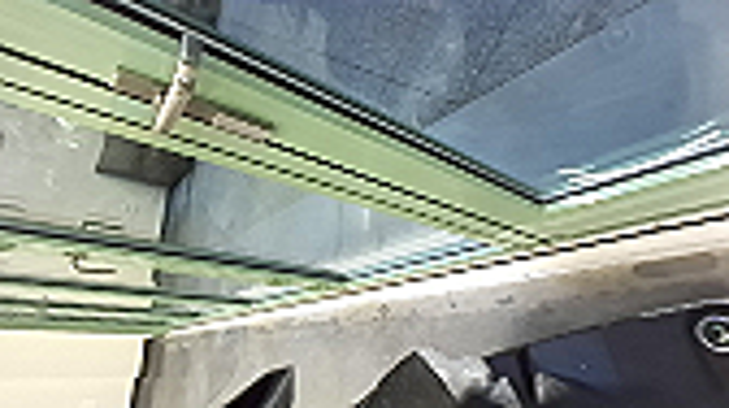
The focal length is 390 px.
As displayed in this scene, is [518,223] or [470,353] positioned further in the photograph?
[470,353]

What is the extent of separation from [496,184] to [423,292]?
74.5cm

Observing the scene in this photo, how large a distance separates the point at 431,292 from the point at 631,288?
0.633 metres

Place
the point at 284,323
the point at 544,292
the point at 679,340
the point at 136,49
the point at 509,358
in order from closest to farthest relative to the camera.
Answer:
the point at 136,49 < the point at 679,340 < the point at 509,358 < the point at 544,292 < the point at 284,323

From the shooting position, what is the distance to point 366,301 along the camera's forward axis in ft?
5.535

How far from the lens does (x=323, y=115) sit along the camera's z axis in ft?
1.789

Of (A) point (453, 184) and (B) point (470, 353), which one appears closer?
(A) point (453, 184)

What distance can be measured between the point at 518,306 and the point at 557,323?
121 millimetres

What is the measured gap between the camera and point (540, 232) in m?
1.002

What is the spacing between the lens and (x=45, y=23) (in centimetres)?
38.7

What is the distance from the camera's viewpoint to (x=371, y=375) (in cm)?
155.4

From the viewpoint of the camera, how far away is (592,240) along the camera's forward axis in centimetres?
103.2

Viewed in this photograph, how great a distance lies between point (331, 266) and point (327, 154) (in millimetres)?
1050

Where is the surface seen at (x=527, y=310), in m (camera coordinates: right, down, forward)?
(0.468, 0.305, 1.121)

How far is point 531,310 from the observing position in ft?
3.637

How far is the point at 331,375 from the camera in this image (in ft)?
5.740

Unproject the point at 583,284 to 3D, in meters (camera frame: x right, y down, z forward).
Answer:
(0.572, 0.210, 1.018)

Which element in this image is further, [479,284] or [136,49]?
[479,284]

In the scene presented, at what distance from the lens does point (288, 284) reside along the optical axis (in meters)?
1.615

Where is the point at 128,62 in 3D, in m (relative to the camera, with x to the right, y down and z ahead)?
(-0.262, -0.157, 0.435)

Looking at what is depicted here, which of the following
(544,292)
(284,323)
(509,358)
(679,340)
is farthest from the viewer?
(284,323)

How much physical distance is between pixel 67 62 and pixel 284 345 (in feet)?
6.339

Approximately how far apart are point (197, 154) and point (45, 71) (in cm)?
19.5
